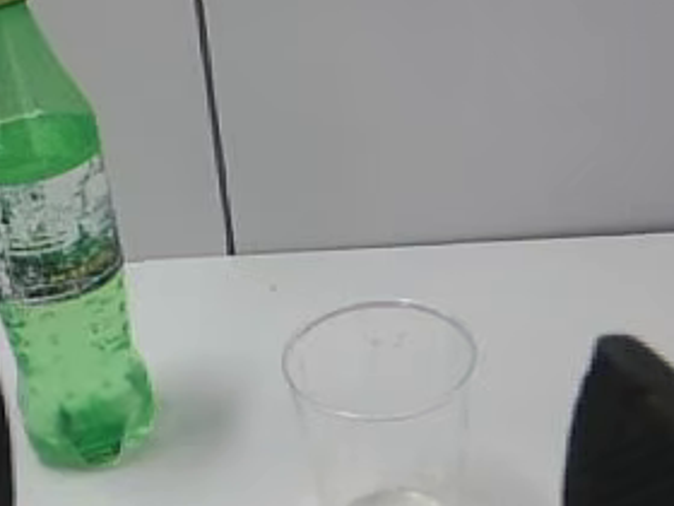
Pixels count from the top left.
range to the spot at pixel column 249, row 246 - 68 cm
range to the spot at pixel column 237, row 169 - 65 cm
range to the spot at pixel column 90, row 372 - 51 cm
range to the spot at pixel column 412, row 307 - 47 cm
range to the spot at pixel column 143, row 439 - 55 cm
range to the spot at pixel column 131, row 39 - 61 cm
